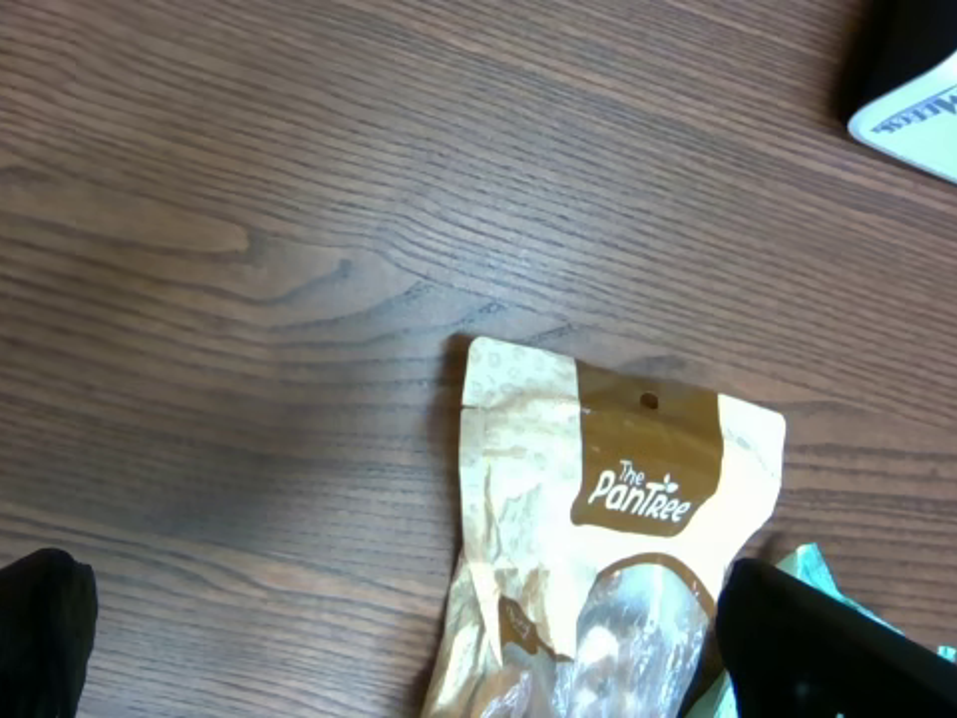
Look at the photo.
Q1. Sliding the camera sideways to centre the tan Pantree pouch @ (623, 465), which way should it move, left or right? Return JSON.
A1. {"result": "right"}

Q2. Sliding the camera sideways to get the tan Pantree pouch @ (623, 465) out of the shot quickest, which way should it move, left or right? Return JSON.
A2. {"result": "left"}

